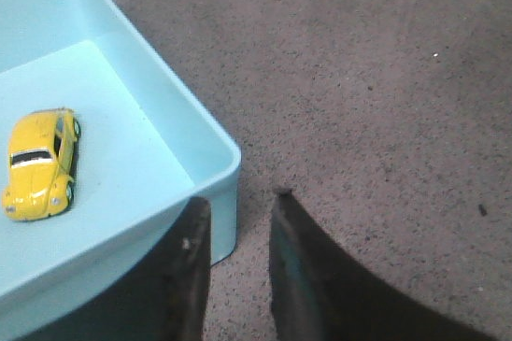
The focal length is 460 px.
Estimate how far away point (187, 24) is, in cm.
51.0
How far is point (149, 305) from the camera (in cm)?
7.1
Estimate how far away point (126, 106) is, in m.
0.422
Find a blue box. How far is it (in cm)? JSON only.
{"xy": [34, 39], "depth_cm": 45.7}
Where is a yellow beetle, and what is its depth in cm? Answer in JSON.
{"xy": [37, 193], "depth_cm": 33.3}
